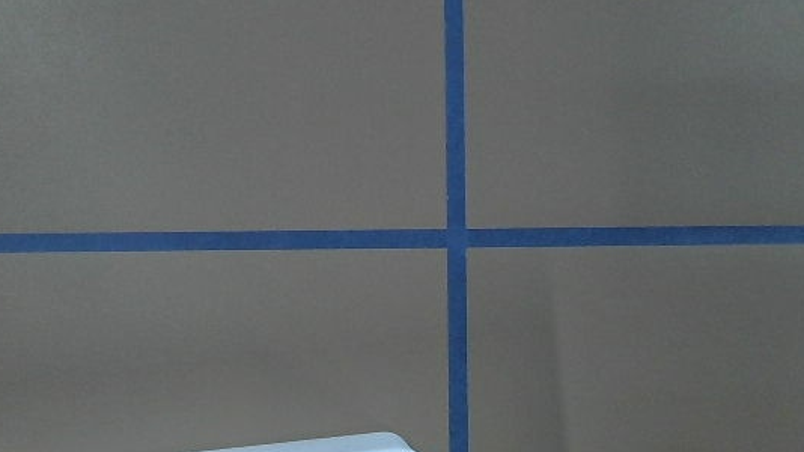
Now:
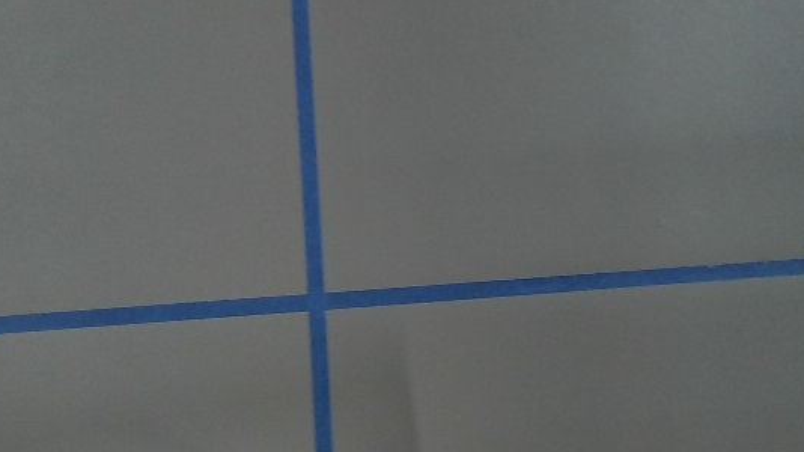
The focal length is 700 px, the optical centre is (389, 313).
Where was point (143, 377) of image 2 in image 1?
[269, 310]
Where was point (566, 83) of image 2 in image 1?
[754, 3]
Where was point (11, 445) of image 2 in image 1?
[130, 373]
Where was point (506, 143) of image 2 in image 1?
[681, 70]
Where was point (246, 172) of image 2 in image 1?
[387, 92]
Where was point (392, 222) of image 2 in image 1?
[545, 154]
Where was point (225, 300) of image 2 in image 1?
[358, 232]
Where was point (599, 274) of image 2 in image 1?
[778, 224]
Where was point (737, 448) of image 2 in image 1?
out of view
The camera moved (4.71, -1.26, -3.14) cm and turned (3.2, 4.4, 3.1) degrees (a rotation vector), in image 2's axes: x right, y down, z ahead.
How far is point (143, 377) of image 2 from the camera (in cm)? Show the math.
Match in image 1: (269, 310)
Lens distortion: small
With the camera's turn undone = (269, 310) rotated by (-3.2, -4.4, -3.1) degrees = (214, 357)
Shift in x = 214 - 143 = 71 px
Pixels from centre = 214 - 389 = -175 px
Depth = (focal length * move right - pixels from centre * move ahead) / shift = (700 * 4.71 - (-175) * (-3.14)) / 71 = (3297 - 549.5) / 71 = 2747.5 / 71 = 38.7 cm
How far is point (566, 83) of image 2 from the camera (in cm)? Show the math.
Match in image 1: (754, 3)
Lens distortion: small
With the camera's turn undone = (754, 3) rotated by (-3.2, -4.4, -3.1) degrees = (666, 42)
Shift in x = 666 - 566 = 100 px
Pixels from centre = 666 - 389 = 277 px
Depth = (focal length * move right - pixels from centre * move ahead) / shift = (700 * 4.71 - 277 * (-3.14)) / 100 = (3297 - (-869.78)) / 100 = 4166.78 / 100 = 41.7 cm
